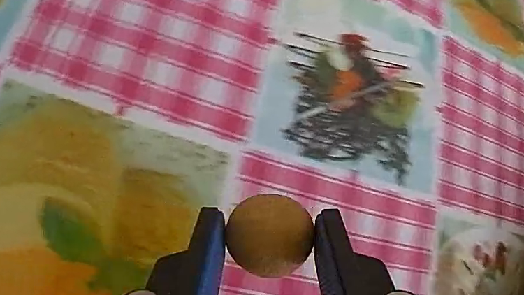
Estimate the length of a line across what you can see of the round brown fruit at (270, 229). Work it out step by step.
Real span ≈ 2.4 cm
Opposite edges: (270, 193), (270, 277)
Apparent span = 277 - 193 = 84 px
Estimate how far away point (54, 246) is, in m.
0.160
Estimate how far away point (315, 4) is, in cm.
25.3
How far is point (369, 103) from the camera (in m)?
0.245
